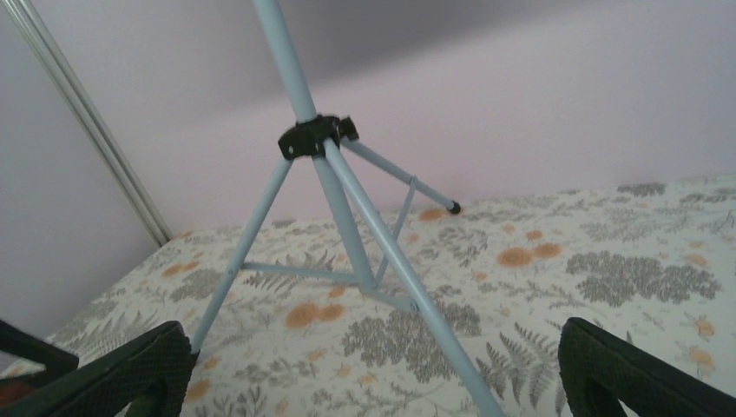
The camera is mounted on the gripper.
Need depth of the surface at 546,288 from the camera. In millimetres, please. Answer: 405mm
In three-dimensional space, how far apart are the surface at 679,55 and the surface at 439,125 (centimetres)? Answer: 29.9cm
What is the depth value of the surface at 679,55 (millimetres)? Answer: 443mm
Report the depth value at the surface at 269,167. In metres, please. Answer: 0.705m
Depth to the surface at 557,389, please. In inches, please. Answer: 12.0in
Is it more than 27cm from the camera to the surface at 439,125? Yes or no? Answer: yes
